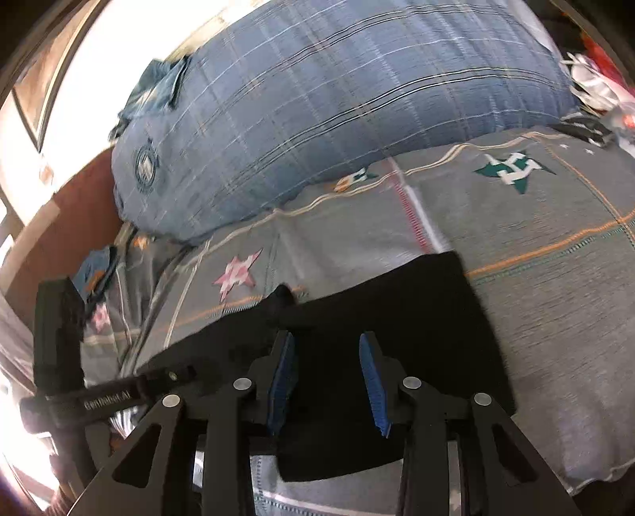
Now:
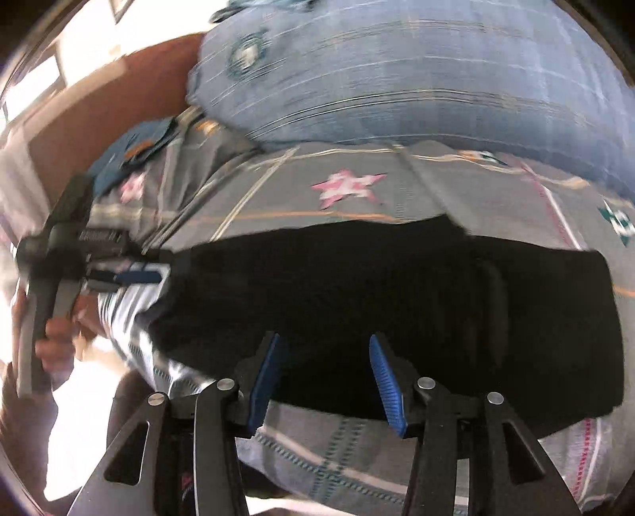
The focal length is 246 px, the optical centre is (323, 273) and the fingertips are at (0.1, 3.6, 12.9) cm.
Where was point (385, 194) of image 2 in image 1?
[258, 273]
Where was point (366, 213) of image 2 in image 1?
[244, 298]
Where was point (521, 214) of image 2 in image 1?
[380, 235]
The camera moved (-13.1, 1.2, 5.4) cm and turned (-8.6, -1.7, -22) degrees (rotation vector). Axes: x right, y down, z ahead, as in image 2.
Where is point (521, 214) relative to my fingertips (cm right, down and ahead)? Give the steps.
In image 1: (380, 235)
Lens distortion: too large to triangulate
Depth ~ 18.6 cm
Right of the camera ~ 20.4 cm
Down from the camera ~ -6.0 cm
Offset = (right, down, depth) - fingertips = (20.4, -6.0, 18.6) - (0.1, 3.6, 12.9) = (20.3, -9.6, 5.7) cm
If I closed now, would that point be between the fingertips? no
